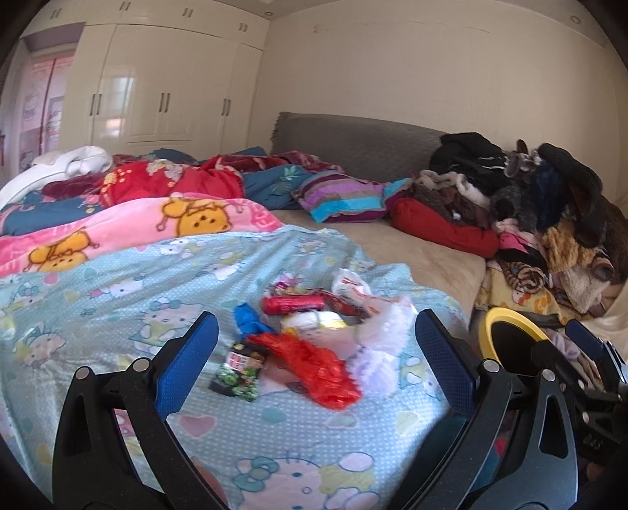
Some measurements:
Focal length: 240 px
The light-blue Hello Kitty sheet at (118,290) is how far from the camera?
around 12.3 inches
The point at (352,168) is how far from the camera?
around 69.7 inches
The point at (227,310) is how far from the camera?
around 14.0 inches
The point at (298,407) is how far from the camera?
around 8.7 inches
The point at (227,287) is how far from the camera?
around 15.9 inches
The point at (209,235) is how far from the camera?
around 22.0 inches
